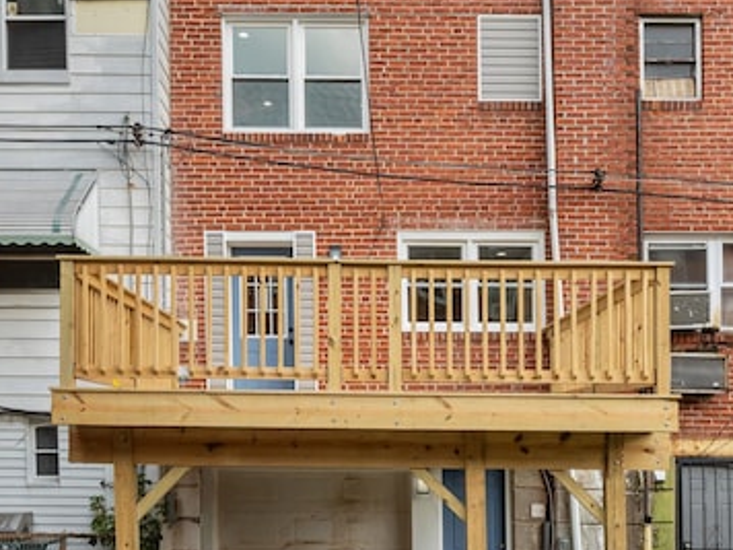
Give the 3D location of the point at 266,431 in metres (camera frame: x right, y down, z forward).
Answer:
(-0.80, 1.25, 8.52)

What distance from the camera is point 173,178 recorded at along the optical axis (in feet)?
38.7

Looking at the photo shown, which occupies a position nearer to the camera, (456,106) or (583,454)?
(583,454)

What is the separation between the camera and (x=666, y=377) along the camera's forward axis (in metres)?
8.24

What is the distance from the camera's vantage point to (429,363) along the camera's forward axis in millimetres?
8308

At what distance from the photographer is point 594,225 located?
11.7m

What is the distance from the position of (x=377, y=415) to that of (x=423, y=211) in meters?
4.11

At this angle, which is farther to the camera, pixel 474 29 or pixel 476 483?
pixel 474 29

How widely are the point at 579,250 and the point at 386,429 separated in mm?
4304

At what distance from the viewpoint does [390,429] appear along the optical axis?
27.0 ft

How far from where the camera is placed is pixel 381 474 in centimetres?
1195

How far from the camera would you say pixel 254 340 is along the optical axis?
11.0 meters

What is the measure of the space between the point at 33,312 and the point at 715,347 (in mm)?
7382

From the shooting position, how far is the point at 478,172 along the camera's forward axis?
1190cm

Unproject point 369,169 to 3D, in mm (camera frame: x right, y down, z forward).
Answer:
(36, -1171, 11863)

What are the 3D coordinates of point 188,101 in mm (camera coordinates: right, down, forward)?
(-1987, -1932, 11898)

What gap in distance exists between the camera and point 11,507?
441 inches

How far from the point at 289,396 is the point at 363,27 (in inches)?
210

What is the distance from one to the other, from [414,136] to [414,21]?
4.26 ft

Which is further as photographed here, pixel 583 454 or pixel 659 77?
pixel 659 77

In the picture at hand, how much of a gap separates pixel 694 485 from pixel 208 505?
5.40 metres
